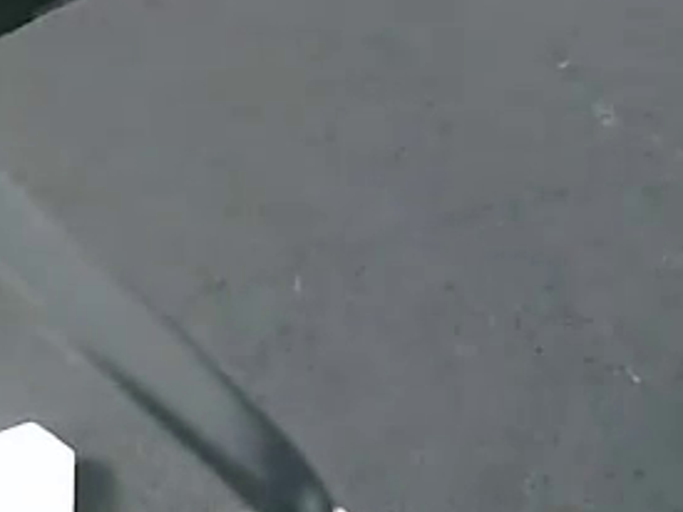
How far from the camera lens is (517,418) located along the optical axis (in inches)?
10.69

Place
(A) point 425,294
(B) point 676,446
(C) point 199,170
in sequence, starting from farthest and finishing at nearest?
(C) point 199,170 → (A) point 425,294 → (B) point 676,446

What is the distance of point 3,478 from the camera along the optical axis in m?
0.296

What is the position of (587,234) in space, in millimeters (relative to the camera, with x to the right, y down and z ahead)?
(65, -6, 297)

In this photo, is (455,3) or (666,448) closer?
(666,448)

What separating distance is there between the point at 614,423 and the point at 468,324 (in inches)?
1.94

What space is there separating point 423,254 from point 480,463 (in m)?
0.067

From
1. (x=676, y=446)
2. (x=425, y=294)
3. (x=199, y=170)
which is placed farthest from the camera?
(x=199, y=170)

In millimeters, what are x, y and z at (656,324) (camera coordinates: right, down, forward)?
(79, 17, 275)

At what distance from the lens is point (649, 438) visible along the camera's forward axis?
25.8cm

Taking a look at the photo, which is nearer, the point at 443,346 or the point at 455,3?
the point at 443,346

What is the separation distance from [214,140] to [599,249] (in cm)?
13.3

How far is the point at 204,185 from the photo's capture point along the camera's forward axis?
1.158 feet

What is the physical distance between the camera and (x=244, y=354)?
0.311m

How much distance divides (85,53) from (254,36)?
65 mm

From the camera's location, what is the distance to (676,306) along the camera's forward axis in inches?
10.86

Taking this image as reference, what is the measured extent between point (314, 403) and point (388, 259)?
0.047 m

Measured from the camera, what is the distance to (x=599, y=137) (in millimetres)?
314

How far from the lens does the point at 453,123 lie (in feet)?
1.098

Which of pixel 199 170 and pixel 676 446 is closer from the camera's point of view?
pixel 676 446

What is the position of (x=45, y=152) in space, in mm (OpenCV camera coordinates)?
(-98, -33, 386)

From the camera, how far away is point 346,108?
352 millimetres

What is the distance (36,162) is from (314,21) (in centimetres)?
10.3
